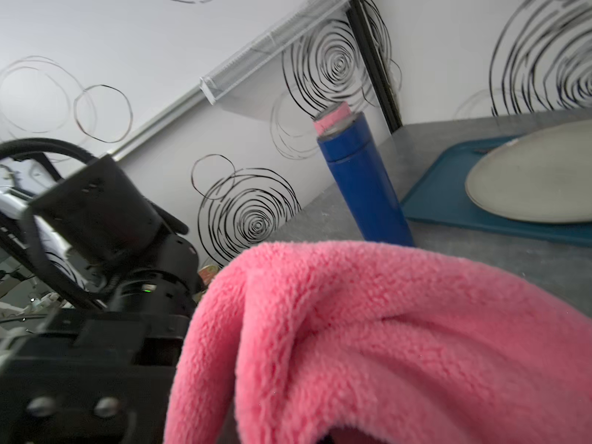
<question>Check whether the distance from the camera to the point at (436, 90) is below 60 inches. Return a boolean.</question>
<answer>true</answer>
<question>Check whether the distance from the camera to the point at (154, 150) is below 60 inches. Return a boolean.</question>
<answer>true</answer>
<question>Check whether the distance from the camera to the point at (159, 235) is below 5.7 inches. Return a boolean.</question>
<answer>false</answer>
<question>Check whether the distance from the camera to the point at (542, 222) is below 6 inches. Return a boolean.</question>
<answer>false</answer>
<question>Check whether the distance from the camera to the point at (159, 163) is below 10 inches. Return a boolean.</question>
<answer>false</answer>
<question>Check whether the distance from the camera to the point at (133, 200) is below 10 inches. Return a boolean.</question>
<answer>true</answer>
